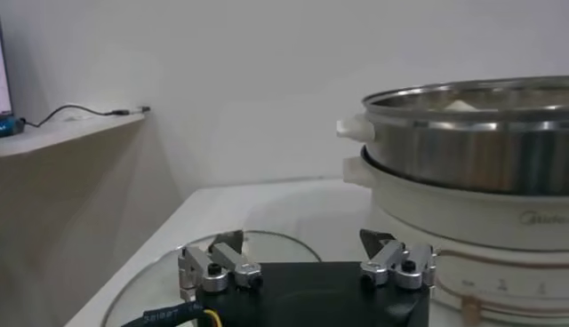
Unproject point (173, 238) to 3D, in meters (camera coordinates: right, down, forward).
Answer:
(-0.209, 0.133, 0.536)

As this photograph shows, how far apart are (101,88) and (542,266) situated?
0.881m

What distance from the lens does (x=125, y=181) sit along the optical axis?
790mm

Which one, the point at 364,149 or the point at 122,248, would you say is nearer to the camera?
the point at 364,149

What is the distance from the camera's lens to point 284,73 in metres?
0.672

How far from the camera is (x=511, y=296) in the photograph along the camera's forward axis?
0.275 metres

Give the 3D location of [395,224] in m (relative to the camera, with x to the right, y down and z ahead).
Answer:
(0.129, 0.069, 0.349)

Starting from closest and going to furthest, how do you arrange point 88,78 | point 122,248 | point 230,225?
1. point 230,225
2. point 88,78
3. point 122,248

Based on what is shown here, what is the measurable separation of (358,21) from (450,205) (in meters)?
0.487

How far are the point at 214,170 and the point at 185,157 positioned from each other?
0.082 meters

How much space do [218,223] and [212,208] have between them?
0.259ft

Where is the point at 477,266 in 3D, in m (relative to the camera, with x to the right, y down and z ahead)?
(0.185, 0.097, 0.281)

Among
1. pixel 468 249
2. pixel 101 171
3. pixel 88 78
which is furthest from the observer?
pixel 101 171

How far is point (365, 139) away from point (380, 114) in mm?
39

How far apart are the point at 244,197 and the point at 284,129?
0.191 metres

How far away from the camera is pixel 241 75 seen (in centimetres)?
68.3

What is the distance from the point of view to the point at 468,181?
0.859ft

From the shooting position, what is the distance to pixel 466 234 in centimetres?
28.2

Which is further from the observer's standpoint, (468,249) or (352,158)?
(352,158)

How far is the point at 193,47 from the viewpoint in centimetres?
67.4

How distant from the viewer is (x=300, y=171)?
740 mm

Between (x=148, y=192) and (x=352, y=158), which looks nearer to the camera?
(x=352, y=158)

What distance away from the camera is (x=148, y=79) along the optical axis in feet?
2.317
